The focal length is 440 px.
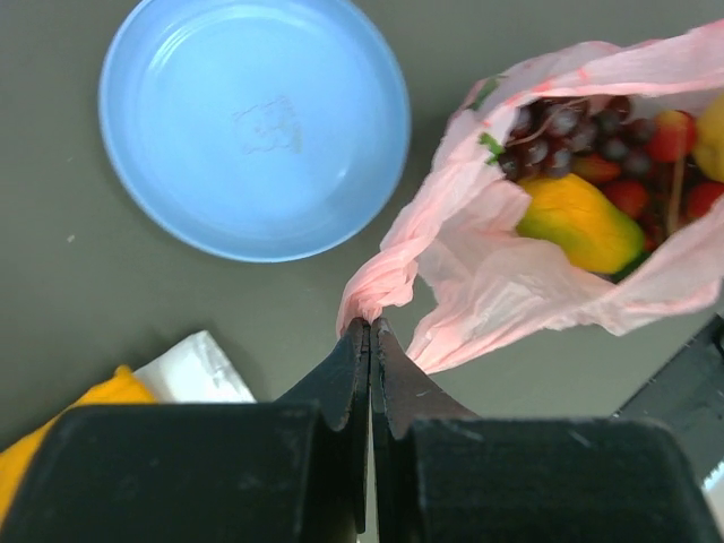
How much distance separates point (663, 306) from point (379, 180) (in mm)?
196

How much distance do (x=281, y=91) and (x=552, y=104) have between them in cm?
18.5

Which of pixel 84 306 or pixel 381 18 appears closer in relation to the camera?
pixel 84 306

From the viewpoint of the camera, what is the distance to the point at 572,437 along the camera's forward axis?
0.033 metres

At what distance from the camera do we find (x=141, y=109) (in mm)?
290

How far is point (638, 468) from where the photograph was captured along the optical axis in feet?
0.104

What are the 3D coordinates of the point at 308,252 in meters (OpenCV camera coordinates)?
(-0.040, -0.013, 0.301)

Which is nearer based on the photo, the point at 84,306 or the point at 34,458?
the point at 34,458

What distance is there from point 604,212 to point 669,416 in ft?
0.774

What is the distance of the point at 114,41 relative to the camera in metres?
0.271

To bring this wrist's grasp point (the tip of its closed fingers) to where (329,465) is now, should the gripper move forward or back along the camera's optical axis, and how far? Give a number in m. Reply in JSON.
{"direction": "back", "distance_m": 0.100}

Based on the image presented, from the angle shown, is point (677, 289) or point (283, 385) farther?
point (283, 385)

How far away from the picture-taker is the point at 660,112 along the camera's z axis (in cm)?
31.2

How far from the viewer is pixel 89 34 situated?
0.954 ft

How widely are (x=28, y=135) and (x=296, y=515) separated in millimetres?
346

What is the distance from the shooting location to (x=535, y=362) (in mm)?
378

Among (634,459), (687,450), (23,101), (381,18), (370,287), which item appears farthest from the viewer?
(687,450)

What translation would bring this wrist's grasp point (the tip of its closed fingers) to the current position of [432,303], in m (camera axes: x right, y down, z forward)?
(0.051, 0.006, 0.205)

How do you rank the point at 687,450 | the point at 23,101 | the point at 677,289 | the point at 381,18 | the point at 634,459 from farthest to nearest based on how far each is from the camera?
the point at 687,450 → the point at 381,18 → the point at 23,101 → the point at 677,289 → the point at 634,459

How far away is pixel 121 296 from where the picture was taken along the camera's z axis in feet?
0.972

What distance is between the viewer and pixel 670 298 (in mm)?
240

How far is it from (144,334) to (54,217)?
0.095 m

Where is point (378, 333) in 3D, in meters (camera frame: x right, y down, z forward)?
(0.003, 0.018, 0.131)

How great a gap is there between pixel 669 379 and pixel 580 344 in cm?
10.5

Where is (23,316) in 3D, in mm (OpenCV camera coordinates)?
(-222, 28, 282)

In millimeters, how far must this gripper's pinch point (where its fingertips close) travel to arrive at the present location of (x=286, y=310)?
185

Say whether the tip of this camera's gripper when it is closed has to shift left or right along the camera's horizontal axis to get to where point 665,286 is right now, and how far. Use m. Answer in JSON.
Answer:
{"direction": "right", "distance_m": 0.162}
